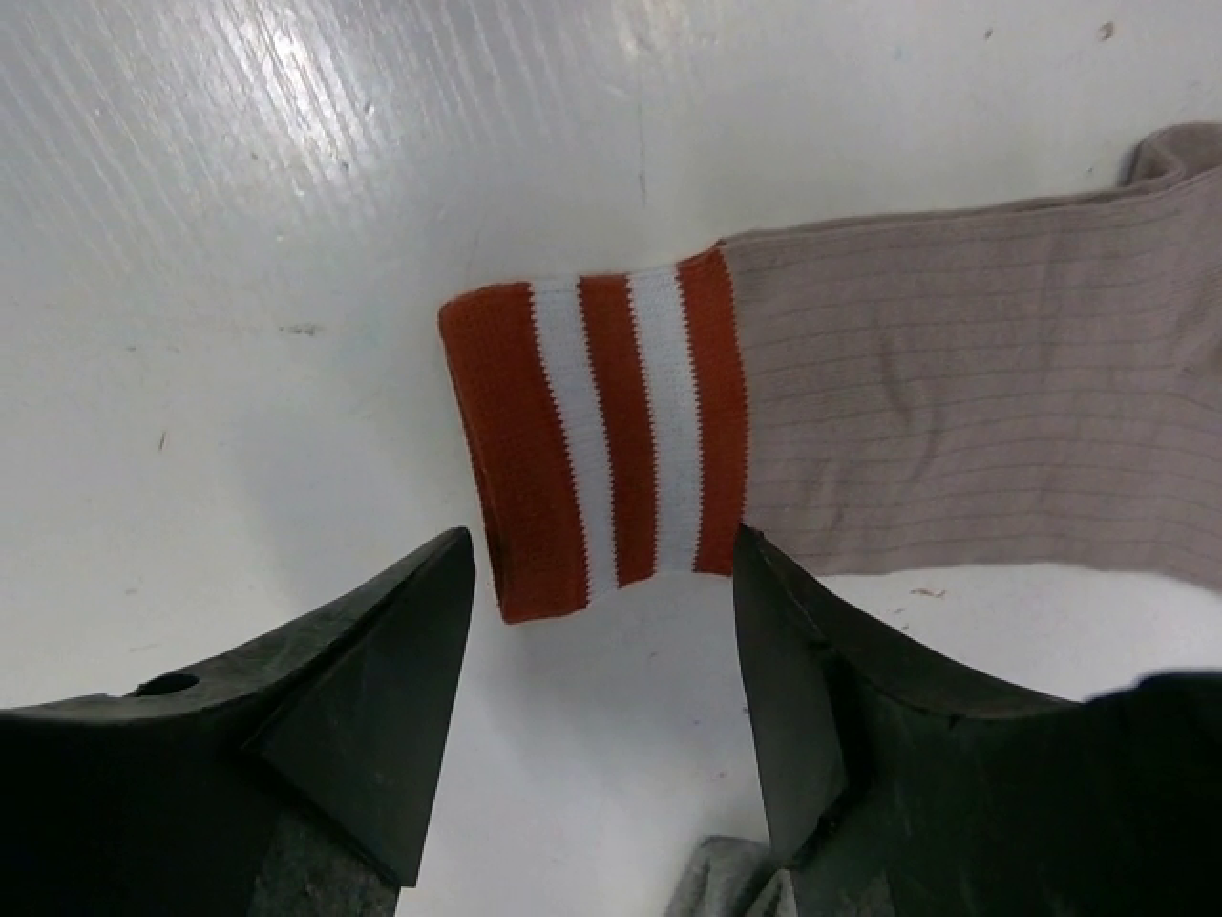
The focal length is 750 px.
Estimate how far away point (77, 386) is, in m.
0.151
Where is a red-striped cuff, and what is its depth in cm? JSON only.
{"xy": [600, 390], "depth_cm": 15.2}
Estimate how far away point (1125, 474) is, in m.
0.176
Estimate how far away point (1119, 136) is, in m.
0.148
